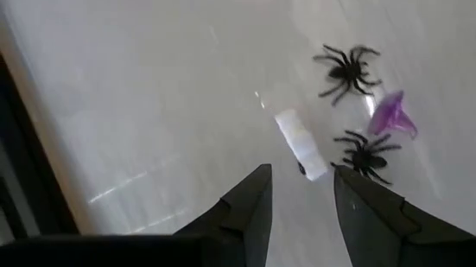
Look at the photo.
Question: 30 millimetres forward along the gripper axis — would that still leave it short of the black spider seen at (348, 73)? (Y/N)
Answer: Y

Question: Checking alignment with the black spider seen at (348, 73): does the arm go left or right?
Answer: I'd say right.

